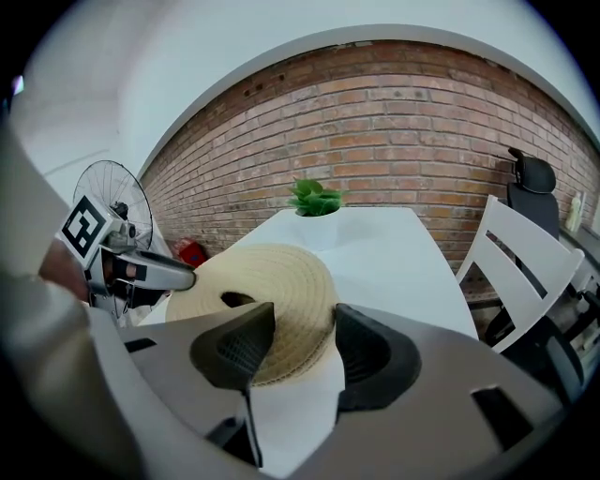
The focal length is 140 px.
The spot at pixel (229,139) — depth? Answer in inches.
25.9
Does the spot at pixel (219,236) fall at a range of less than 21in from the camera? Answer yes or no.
No.
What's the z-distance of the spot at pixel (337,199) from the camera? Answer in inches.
11.8
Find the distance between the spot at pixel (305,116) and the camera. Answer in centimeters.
49.8
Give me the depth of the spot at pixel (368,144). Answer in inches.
18.6
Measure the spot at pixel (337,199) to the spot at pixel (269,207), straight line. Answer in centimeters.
54.9
